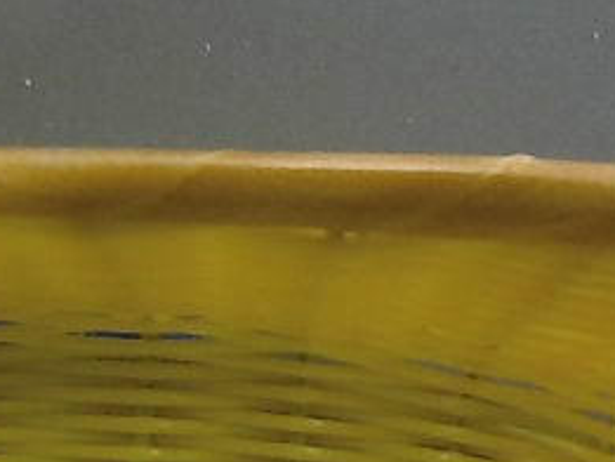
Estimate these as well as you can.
Compare pixel x=248, y=201 with pixel x=45, y=394: which one is closer to the camera?

pixel x=248, y=201

Compare pixel x=17, y=130 with pixel x=599, y=354: which one is closer to the camera?

pixel x=599, y=354

Compare pixel x=142, y=232 with pixel x=470, y=78: which one is closer to the camera?

pixel x=142, y=232

What's the distance to pixel x=88, y=340 from the camera position? Measure in m. Roughly is fine. Leave out the unit.

0.22

Compute the norm of the vector from pixel x=17, y=130 to pixel x=470, y=78. Measure in m. Roughly is fine. Leave out the unit.

0.10

